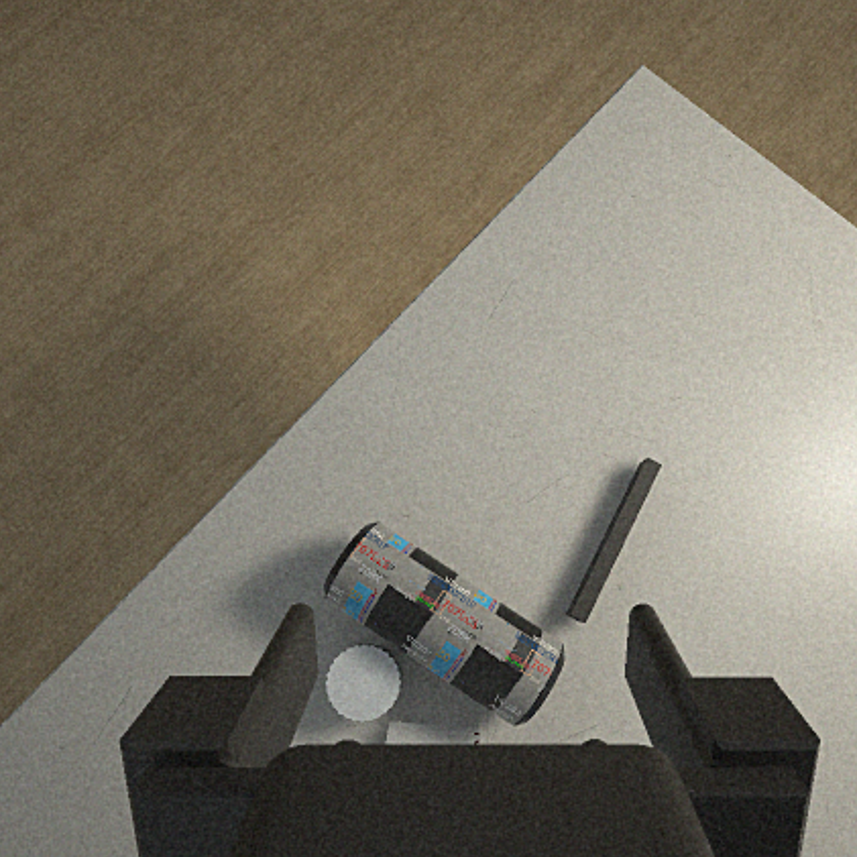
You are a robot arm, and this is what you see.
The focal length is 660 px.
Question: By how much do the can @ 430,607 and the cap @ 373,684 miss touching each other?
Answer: 0.6 cm.

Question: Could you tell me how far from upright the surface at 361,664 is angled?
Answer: 90 degrees.

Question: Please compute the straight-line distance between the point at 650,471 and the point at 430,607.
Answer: 16.3 cm.

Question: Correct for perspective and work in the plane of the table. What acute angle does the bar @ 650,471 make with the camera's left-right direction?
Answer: 61 degrees.

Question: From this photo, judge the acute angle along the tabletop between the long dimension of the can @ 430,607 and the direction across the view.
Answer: 34 degrees.

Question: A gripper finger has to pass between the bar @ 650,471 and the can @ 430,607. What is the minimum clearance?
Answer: 1.9 cm.

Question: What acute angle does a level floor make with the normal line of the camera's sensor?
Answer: 74 degrees.

